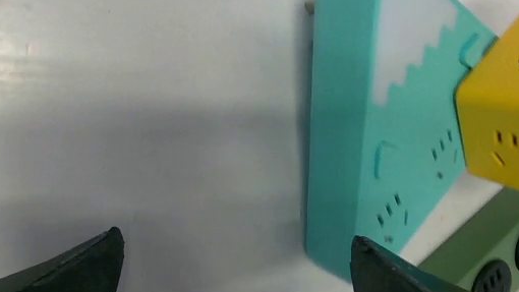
Forward distance along the tool axis, fingertips to the socket block at pixel (516, 99)? Reply in plain English.
Depth-wise, along the approach, the socket block at pixel (516, 99) lies in front of the fingers by 4.9 cm.

my fingertips and the teal power strip at pixel (397, 43): how far apart? Reply in plain English.
From the fingertips, the distance to the teal power strip at pixel (397, 43) comes to 9.6 cm.

what sideways move puts the gripper in line with the socket block at pixel (516, 99)? Reply in plain English.
Relative to the jaws, the side-to-side position of the socket block at pixel (516, 99) is 11.0 cm right.

